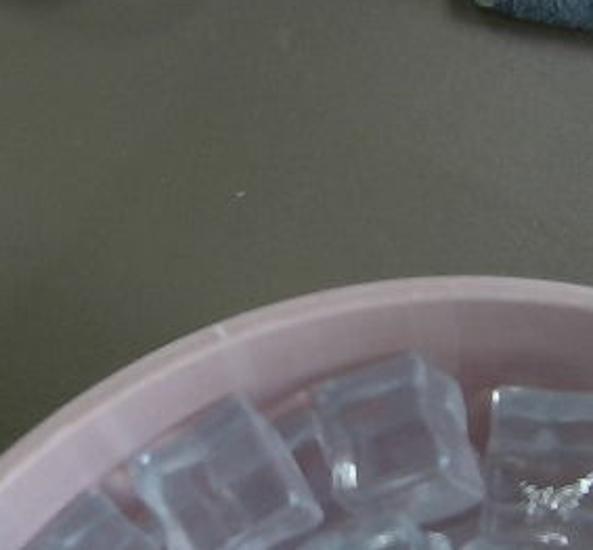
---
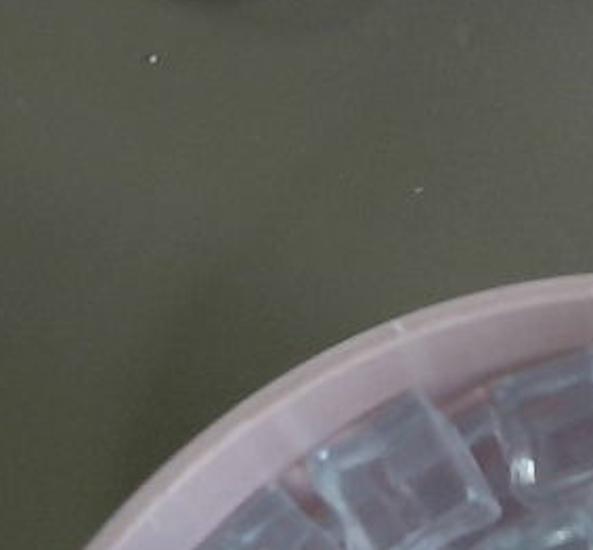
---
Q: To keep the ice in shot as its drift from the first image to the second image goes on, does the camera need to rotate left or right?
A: right
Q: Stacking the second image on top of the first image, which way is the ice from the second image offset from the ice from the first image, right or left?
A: right
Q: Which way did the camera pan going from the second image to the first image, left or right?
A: right
